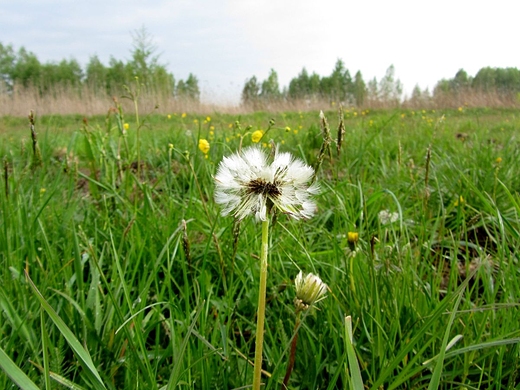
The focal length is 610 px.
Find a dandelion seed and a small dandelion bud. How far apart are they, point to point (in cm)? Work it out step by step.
Dandelion seed: at (264, 185), depth ≈ 28.8 cm
Small dandelion bud: at (308, 291), depth ≈ 29.0 cm
Difference in the image plane ≈ 5.5 cm
Depth difference = 29.0 − 28.8 = 0.2 cm
Straight-line distance = √(difference in the image plane² + depth difference²) = √(5.5² + 0.2²) = 5.5 cm
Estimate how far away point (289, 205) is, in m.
0.290
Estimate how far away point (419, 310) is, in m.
0.410
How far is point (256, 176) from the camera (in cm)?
28.9
